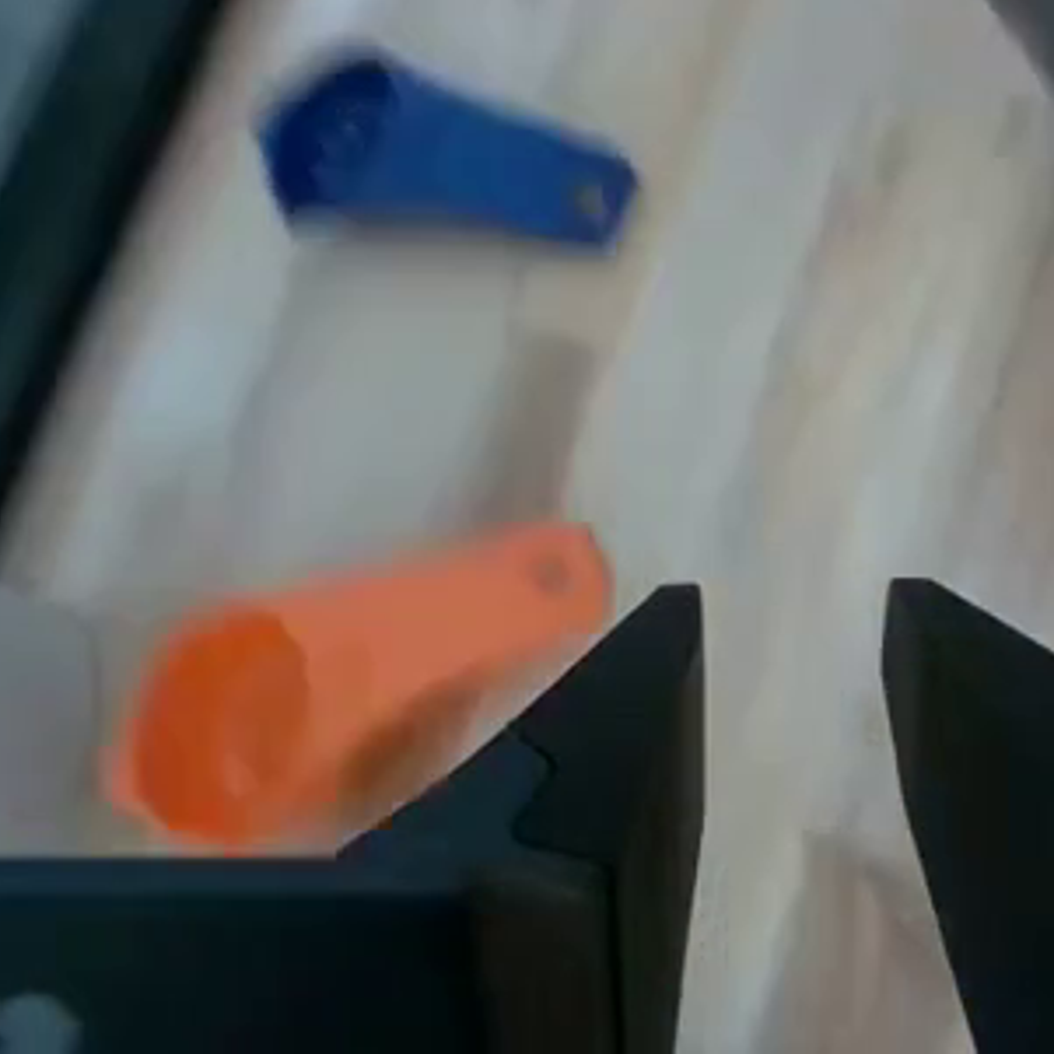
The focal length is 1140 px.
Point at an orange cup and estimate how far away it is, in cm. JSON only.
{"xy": [309, 674], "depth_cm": 26.6}
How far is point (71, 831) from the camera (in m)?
0.338
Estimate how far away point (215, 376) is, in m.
0.362
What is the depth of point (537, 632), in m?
0.261
